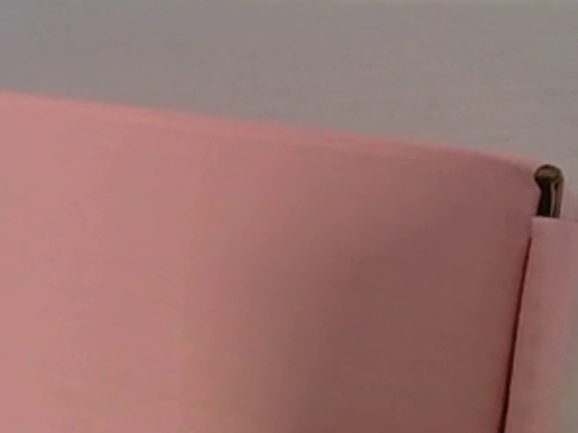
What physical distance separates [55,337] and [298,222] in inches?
2.13

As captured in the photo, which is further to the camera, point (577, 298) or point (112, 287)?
point (112, 287)

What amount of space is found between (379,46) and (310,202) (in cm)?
3.1

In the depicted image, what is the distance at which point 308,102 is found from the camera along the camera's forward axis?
0.451 feet

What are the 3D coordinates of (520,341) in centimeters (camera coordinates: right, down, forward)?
(3.3, 1.8, 10.8)

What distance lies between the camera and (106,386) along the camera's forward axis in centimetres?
14.1

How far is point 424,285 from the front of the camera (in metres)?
0.11

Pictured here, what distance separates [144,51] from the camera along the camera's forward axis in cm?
15.3

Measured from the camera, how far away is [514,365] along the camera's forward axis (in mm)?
108

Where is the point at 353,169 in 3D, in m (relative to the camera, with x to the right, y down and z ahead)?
(0.010, -0.007, 0.121)

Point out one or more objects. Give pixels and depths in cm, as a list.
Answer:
- box [153,294]: 13.7 cm

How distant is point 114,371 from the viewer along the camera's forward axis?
14.0 cm

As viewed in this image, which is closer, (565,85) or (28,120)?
(565,85)

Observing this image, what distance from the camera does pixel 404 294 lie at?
0.12 metres

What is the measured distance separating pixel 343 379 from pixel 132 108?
6.9 centimetres

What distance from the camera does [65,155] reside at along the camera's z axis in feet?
0.49

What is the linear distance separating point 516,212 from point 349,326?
0.03 meters
